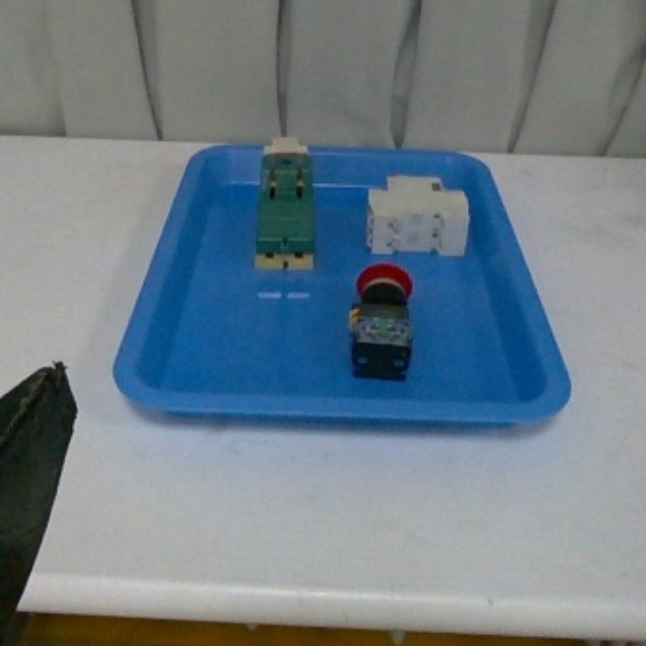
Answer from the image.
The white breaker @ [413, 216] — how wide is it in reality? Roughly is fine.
76 millimetres
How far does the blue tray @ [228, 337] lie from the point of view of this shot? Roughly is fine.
505 millimetres
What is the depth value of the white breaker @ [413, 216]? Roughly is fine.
576 millimetres
